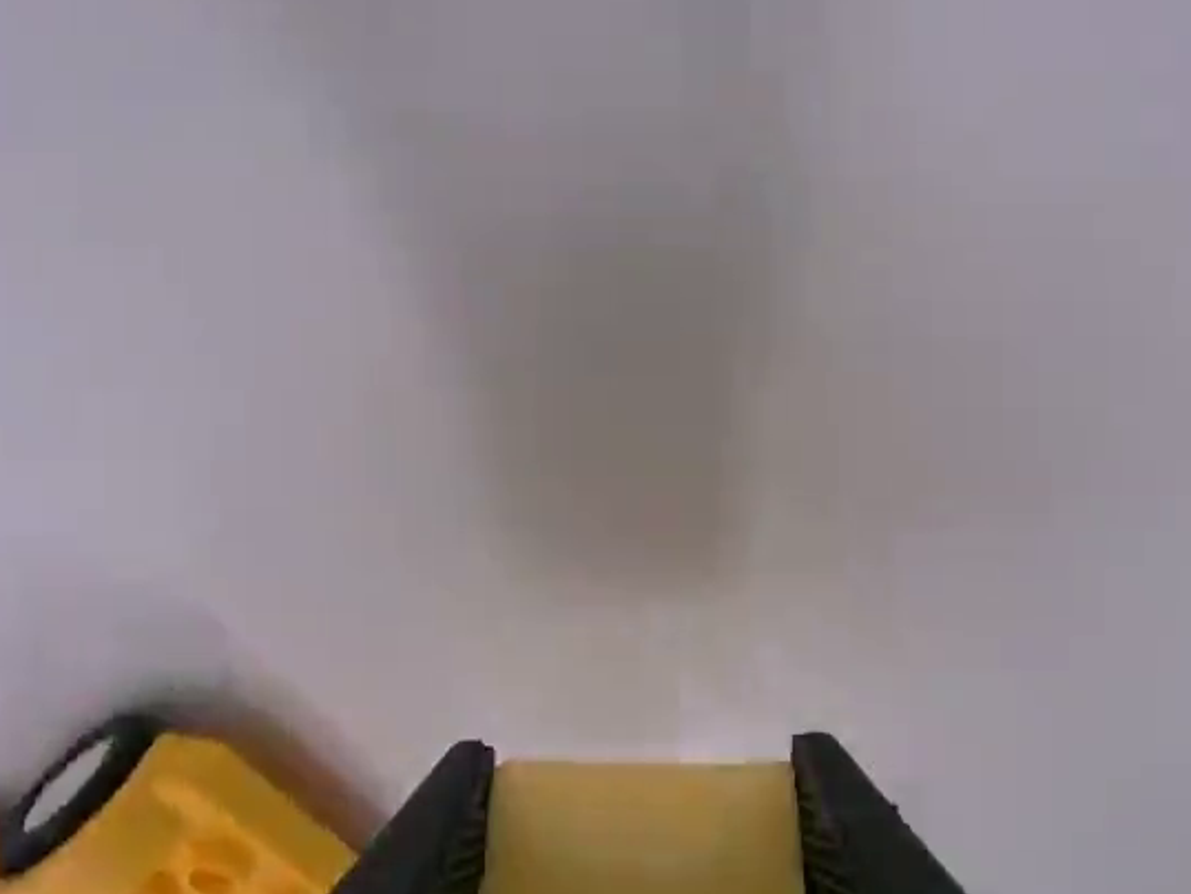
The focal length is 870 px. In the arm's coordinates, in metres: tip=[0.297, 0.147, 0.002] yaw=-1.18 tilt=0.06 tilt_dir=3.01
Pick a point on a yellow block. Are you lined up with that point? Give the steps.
Yellow block: pixel (645, 884)
Spot straight below the gripper: (653, 788)
Offset right in the image ≈ -0.001 m
Offset up in the image ≈ 0.001 m
Image right, in the arm's axes = (cos(yaw), sin(yaw)) = (cos(-1.18), sin(-1.18)) = (0.381, -0.925)
Image up, in the arm's axes = (-sin(yaw), cos(yaw)) = (0.925, 0.381)
Move = offset right × image right + offset up × image up = -0.001 × (0.381, -0.925) + 0.001 × (0.925, 0.381) = (0.001, 0.001) m
Goal = tip + move = (0.297, 0.147) + (0.001, 0.001) = (0.298, 0.148) m
Length of the move = √(0.001² + 0.001²) = 0.001 m
Lined up (within 0.02 m)? 0.001 < 0.02, so yes
